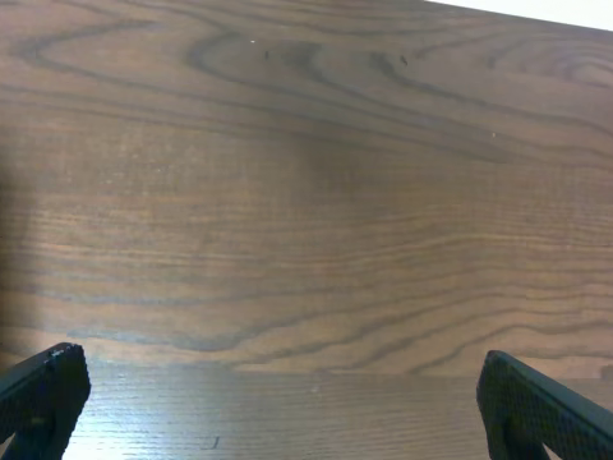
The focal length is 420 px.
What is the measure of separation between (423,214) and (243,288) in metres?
0.17

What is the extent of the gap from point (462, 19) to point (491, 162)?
0.15 meters

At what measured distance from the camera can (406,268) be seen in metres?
0.36

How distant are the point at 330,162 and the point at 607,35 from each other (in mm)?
342

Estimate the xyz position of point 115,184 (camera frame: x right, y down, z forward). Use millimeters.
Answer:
(-153, -36, 322)

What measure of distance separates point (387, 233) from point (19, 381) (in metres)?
0.32

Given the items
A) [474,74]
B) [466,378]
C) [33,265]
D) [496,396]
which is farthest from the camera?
[474,74]

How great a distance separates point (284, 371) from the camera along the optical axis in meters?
0.33

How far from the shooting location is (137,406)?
0.30 meters

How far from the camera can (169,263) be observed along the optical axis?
12.63 inches

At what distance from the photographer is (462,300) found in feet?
1.21

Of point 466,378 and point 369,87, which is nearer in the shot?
point 466,378

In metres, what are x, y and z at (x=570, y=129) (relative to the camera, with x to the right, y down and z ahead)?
(0.259, -0.099, 0.424)

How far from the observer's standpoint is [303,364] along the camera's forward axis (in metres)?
0.33

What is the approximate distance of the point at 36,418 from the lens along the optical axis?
0.08 metres

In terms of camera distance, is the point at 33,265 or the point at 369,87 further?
the point at 369,87

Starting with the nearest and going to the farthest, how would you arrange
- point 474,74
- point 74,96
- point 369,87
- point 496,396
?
1. point 496,396
2. point 74,96
3. point 369,87
4. point 474,74

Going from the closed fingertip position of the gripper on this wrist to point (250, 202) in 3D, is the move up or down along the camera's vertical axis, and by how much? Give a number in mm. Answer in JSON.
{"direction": "up", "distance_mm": 57}

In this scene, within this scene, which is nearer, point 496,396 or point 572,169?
point 496,396

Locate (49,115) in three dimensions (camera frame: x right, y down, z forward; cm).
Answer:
(-20.8, -9.3, 31.9)

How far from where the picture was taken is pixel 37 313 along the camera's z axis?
29.4 cm

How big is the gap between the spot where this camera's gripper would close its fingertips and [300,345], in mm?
245

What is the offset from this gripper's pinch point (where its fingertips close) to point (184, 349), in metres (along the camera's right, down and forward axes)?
(-0.087, 0.058, 0.219)

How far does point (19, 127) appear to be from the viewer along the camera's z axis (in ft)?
1.02

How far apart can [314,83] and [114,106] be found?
17.4cm

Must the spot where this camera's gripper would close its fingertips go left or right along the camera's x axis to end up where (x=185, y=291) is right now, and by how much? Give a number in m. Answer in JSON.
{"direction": "left", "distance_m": 0.088}

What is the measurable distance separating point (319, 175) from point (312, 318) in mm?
121
